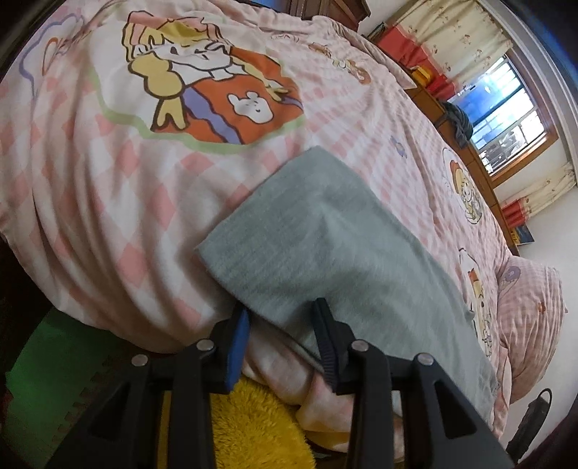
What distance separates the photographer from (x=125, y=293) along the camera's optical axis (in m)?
0.10

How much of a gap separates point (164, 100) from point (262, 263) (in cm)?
12.8

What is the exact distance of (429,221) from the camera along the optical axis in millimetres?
285

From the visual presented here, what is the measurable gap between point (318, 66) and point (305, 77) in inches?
5.54

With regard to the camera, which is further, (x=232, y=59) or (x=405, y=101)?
(x=405, y=101)

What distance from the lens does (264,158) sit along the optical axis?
129mm

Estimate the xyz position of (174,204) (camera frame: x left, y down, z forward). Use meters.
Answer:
(0.053, -0.020, 0.100)

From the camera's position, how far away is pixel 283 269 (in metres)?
0.11

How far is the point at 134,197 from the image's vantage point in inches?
3.58

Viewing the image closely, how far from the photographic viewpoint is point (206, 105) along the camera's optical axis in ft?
0.43

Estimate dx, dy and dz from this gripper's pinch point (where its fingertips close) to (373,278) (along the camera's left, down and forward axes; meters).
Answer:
(-0.062, -0.013, 0.004)

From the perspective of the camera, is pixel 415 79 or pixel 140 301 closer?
pixel 140 301

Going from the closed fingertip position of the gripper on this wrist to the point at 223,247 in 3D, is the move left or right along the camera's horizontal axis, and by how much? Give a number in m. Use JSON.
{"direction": "left", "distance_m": 0.027}

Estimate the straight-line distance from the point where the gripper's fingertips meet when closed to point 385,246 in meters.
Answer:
0.10

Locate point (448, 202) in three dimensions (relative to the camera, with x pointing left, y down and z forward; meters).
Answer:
(-0.437, -0.110, 0.439)

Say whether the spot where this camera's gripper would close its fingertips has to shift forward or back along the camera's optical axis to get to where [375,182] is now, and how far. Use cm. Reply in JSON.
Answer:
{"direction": "forward", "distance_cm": 8.8}

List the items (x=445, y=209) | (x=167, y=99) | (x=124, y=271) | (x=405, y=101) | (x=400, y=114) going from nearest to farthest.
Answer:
(x=124, y=271)
(x=167, y=99)
(x=445, y=209)
(x=400, y=114)
(x=405, y=101)

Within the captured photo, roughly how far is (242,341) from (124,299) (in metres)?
0.07

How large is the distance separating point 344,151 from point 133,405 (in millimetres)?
240

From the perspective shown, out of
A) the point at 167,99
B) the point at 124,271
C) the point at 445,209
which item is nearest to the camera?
the point at 124,271

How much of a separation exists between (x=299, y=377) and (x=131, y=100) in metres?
0.20

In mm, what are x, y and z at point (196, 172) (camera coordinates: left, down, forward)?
(45, -40, 109)

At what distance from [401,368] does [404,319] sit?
88 millimetres

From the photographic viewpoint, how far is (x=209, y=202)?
107 mm

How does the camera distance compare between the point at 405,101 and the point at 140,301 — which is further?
the point at 405,101

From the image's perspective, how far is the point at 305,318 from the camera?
110mm

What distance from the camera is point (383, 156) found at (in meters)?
0.28
